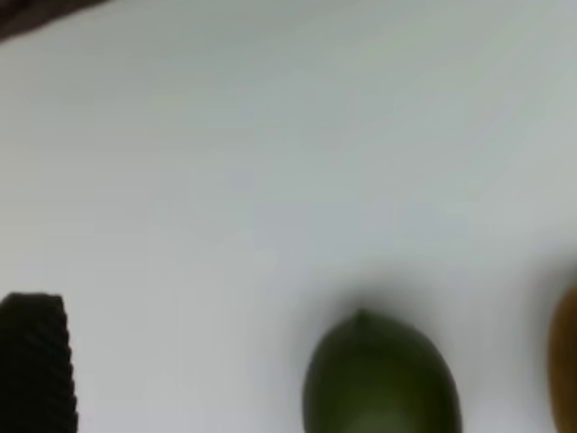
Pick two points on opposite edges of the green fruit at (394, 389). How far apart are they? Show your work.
Physical size ~ 5.3 cm
Endpoints: (305, 389), (454, 389)
Size in pixels = 454 - 305 = 149 px
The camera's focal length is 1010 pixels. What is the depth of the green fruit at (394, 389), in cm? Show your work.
Distance from the camera = focal length * physical size / size in pixels = 1010 * 5.3 / 149 = 35.9 cm
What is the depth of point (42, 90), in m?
0.387
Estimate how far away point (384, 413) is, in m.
0.341
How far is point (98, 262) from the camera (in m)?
0.387
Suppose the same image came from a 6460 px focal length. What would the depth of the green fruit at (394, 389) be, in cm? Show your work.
Distance from the camera = focal length * physical size / size in pixels = 6460 * 5.3 / 149 = 229.8 cm
